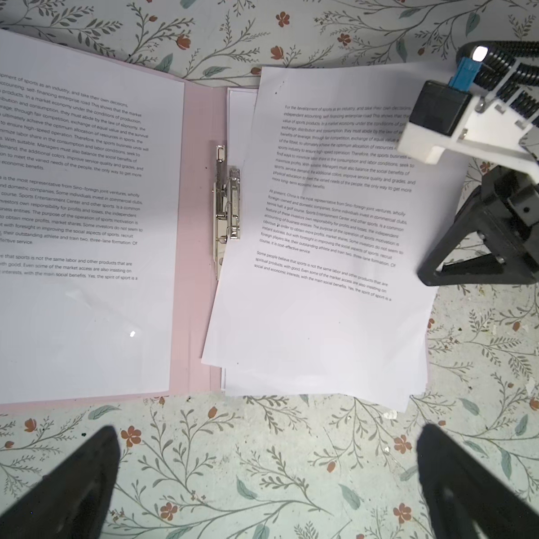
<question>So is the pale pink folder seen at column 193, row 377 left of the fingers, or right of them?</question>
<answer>left</answer>
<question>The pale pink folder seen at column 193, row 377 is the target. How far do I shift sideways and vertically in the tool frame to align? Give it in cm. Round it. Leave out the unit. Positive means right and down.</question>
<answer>-7, 14</answer>
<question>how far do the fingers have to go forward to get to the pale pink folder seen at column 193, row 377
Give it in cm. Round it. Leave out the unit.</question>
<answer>17</answer>
